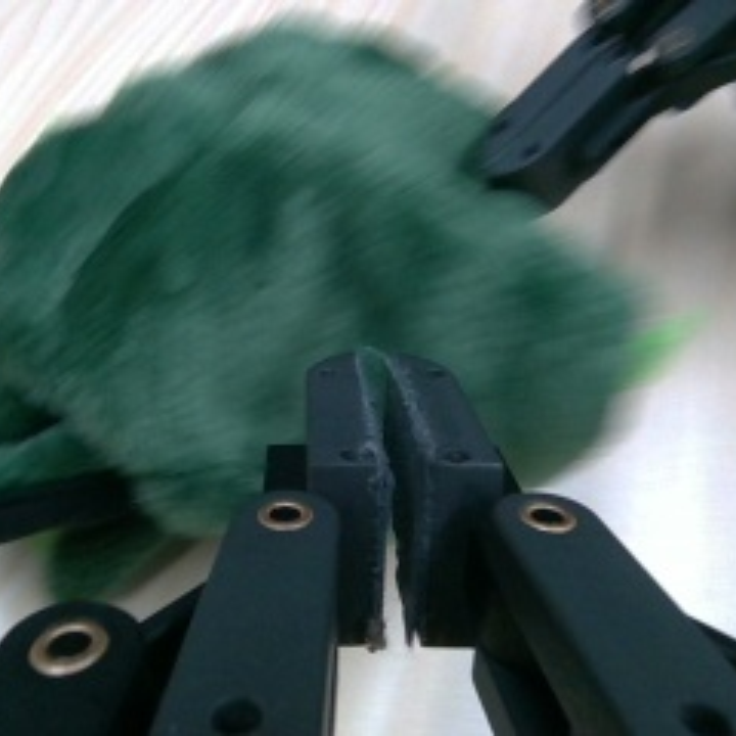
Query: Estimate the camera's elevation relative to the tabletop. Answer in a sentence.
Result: It's 0.16 meters up.
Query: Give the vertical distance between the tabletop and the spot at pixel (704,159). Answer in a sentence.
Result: Its height is 0.00 meters.
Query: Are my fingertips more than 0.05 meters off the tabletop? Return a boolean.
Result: True
